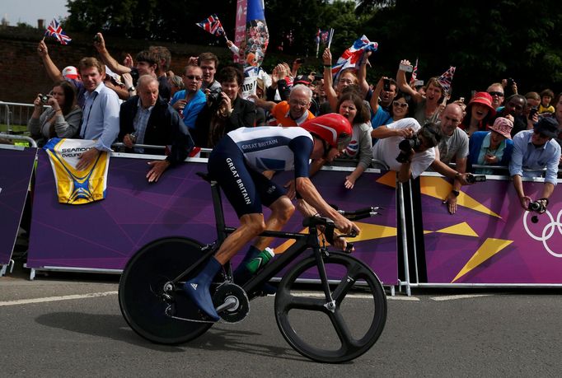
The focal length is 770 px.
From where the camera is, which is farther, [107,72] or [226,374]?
[107,72]

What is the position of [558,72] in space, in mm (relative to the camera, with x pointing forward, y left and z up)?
(25125, -8996, 3796)

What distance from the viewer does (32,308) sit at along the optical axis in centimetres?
656

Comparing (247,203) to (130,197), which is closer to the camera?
(247,203)

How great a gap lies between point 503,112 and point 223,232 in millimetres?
5541

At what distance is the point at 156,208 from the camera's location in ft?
25.8

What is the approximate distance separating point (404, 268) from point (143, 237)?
275 cm

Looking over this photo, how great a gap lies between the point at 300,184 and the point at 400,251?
3.01m

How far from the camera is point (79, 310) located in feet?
21.7

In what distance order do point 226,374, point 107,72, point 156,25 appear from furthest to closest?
point 156,25, point 107,72, point 226,374

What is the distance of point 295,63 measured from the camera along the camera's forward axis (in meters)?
12.3

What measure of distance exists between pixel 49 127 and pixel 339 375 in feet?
15.0

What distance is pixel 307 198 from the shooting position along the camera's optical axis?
556cm

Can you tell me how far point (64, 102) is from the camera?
27.5 ft

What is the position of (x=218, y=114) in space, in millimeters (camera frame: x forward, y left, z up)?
(8281, 665, 802)

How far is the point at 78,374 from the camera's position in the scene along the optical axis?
5.02m

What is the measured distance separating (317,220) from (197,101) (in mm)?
3260

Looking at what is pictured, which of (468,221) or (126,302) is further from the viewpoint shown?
(468,221)

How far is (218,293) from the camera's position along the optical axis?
18.8ft

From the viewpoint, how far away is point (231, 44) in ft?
35.0

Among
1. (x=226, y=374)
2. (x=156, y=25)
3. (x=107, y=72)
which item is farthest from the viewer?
(x=156, y=25)

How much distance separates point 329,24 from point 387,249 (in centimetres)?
2442

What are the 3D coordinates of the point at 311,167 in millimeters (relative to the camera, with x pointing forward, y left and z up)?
(7984, -310, 221)
